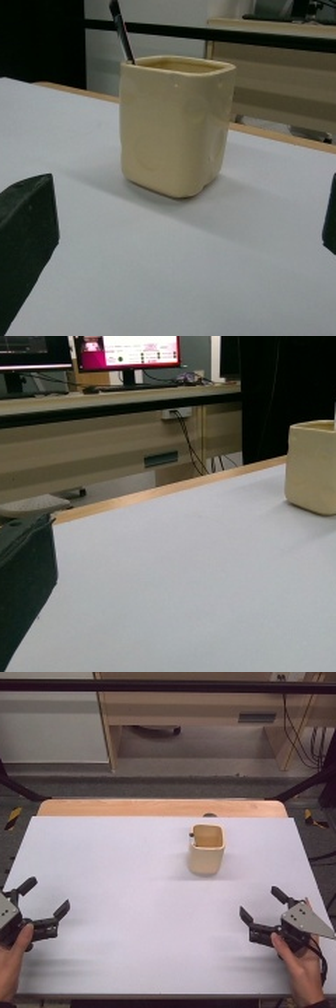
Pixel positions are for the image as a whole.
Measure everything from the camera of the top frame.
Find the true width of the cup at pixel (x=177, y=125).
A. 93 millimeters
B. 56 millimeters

A.

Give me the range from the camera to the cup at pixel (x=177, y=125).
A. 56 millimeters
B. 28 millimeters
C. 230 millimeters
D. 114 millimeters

C.

